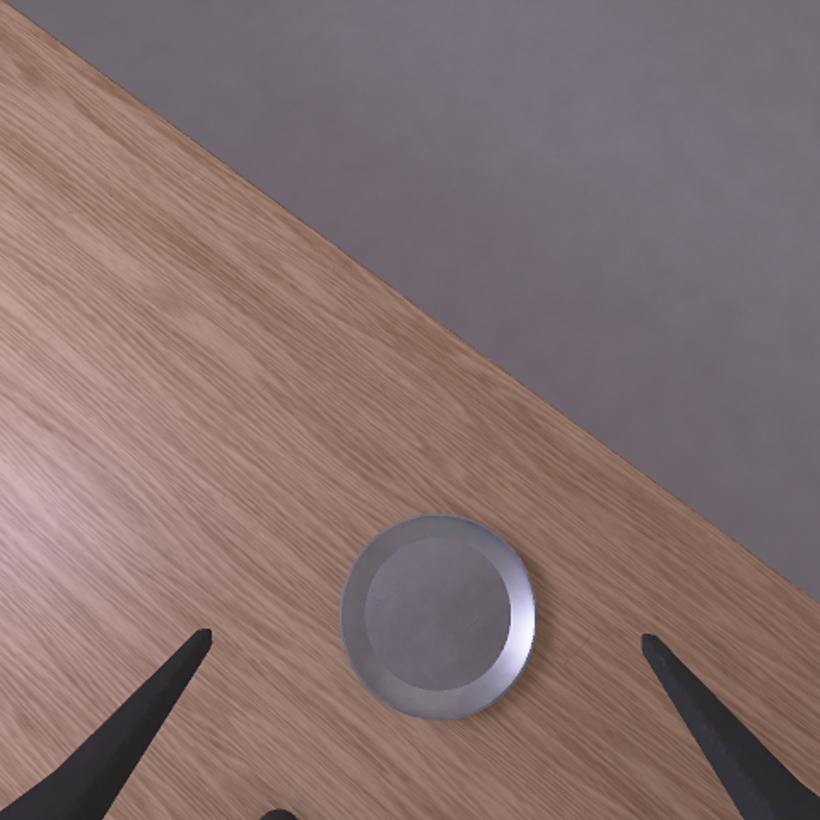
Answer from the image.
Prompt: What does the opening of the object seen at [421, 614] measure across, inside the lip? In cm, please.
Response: Roughly 13 cm

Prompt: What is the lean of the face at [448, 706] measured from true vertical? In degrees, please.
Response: Roughly 62°

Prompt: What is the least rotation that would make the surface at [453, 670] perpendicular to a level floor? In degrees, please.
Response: Roughly 90°

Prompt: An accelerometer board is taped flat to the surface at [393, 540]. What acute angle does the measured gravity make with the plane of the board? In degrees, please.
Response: Roughly 64°

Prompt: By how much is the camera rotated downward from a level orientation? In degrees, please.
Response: Roughly 76°

